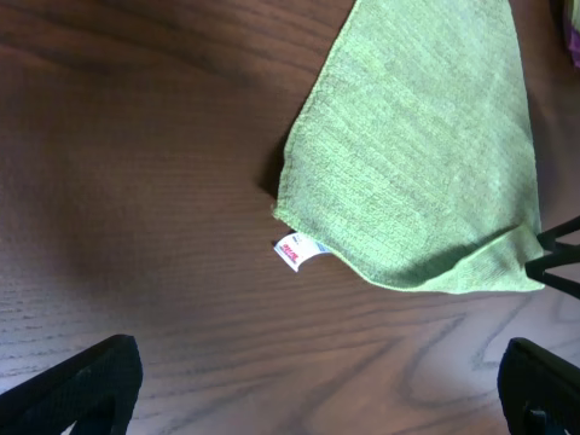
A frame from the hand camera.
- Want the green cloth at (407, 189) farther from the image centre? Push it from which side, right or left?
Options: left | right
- left
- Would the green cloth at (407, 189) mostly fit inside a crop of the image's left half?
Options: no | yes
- no
